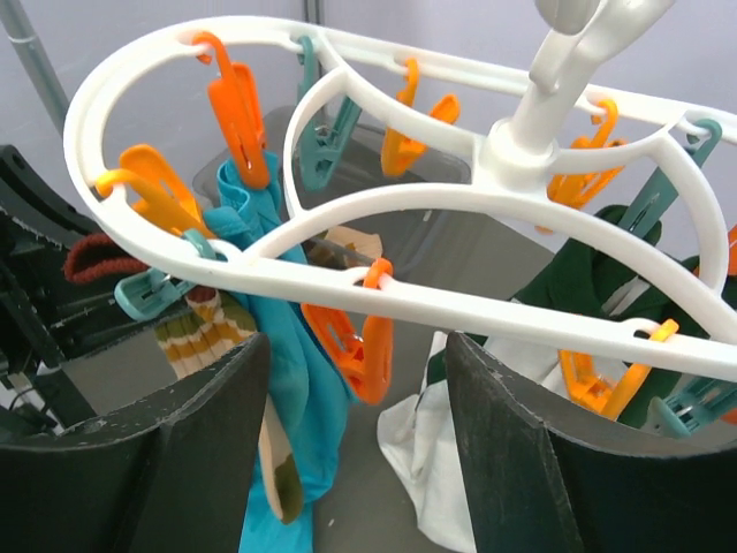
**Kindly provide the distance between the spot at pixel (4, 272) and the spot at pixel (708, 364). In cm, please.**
About 27.6 centimetres

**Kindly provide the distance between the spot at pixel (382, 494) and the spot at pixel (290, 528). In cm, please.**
About 12.0 centimetres

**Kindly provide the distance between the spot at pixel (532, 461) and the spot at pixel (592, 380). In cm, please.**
About 13.4 centimetres

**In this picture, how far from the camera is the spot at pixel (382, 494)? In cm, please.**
About 55.1 centimetres

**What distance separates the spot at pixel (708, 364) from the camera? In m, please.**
About 0.134 metres

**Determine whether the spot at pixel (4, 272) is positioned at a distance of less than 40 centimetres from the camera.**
Yes

